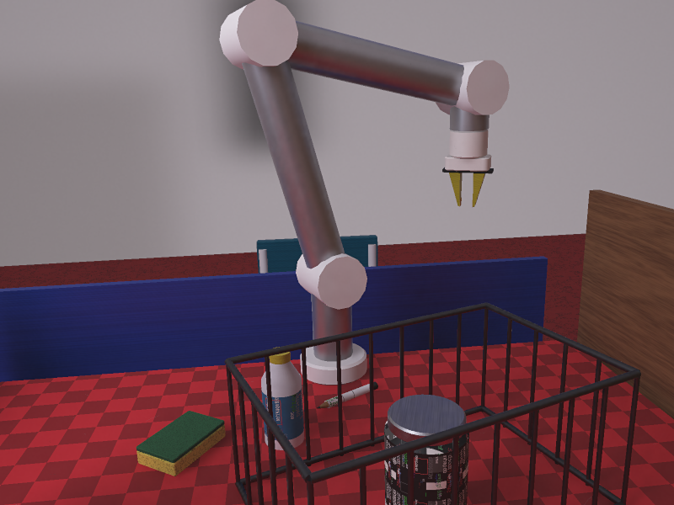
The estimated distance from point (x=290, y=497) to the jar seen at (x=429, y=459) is 14.3 centimetres.
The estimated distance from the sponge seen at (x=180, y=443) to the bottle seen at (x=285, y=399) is 15.4 centimetres.
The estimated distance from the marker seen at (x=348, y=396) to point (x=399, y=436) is 35.5 centimetres.
